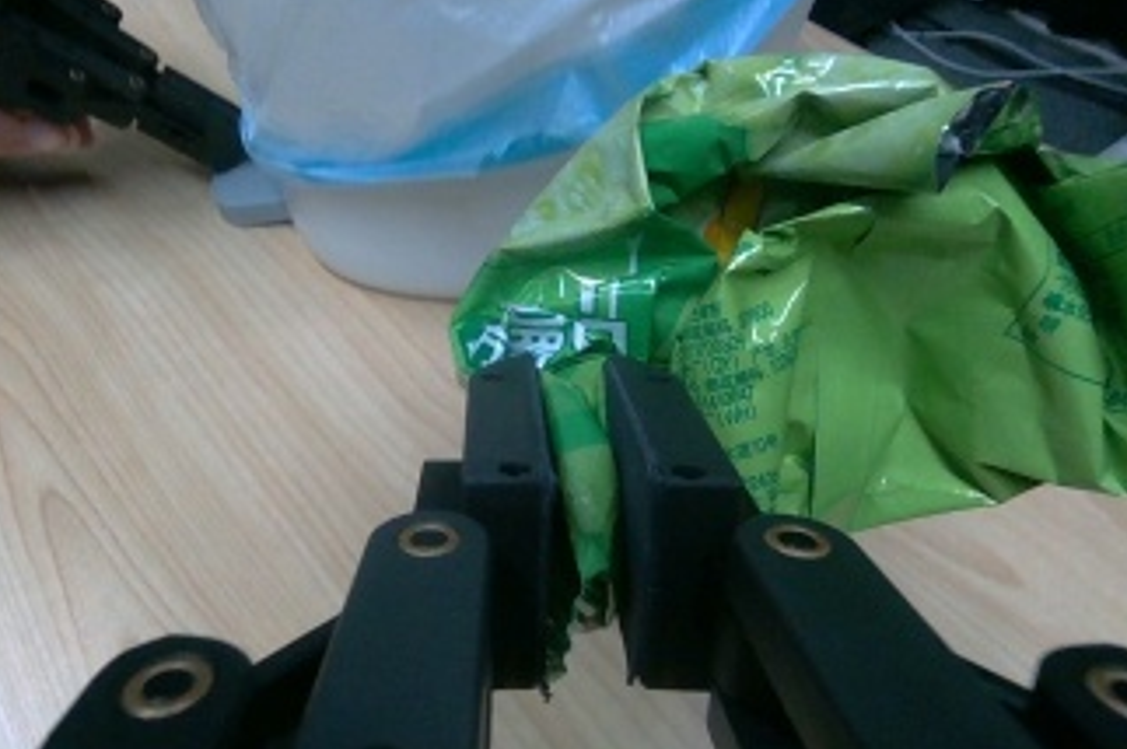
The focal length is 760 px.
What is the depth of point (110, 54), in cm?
28.1
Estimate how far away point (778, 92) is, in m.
0.11
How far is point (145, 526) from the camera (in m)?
0.23
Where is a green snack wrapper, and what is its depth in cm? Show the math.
Pixel: (929, 295)
Edges: (797, 58), (908, 517)
Size in pixels = sqrt((908 - 797)**2 + (517 - 58)**2) = 472 px
Actual size ~ 7.4 cm
Depth = focal length * actual size / size in pixels = 760 * 7.4 / 472 = 11.9 cm
